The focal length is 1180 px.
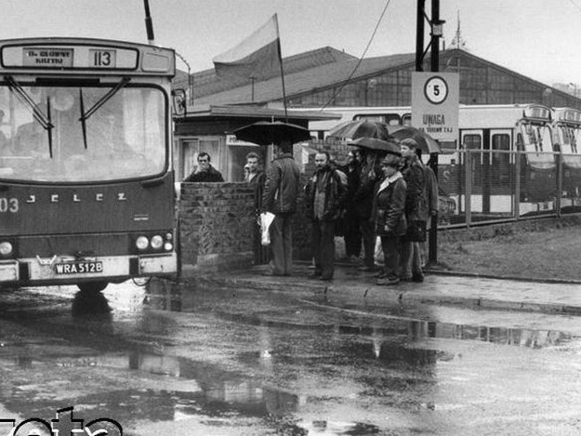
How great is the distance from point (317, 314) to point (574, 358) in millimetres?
3610

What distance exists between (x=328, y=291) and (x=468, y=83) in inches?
1753

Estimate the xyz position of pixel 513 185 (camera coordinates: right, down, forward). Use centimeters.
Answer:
(450, -66, 2388)

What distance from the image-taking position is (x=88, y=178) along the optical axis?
42.3 feet

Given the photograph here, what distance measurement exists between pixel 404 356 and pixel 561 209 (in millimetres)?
16375

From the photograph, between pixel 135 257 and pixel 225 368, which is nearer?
pixel 225 368

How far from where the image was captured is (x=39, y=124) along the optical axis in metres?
12.6

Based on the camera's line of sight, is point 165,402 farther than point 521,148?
No

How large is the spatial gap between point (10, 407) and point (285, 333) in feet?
14.1

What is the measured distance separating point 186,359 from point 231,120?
48.0 feet

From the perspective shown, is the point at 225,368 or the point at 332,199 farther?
the point at 332,199

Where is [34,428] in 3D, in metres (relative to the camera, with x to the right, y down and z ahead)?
(-1.63, 1.34, 7.46)

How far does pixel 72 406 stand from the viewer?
8.17m

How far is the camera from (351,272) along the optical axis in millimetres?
17253

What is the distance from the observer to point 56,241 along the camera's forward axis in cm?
1281

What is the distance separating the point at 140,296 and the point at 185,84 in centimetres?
5806

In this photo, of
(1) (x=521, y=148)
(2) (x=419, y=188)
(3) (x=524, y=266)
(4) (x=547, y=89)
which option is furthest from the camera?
(4) (x=547, y=89)

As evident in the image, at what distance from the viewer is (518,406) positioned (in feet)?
27.9

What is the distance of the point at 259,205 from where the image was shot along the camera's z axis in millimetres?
17181

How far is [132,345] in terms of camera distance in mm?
11012

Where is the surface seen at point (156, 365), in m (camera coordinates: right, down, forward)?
(-1.13, 1.24, 9.89)

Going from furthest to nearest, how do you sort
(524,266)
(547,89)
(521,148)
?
(547,89)
(521,148)
(524,266)

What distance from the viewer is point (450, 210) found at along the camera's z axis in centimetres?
2243
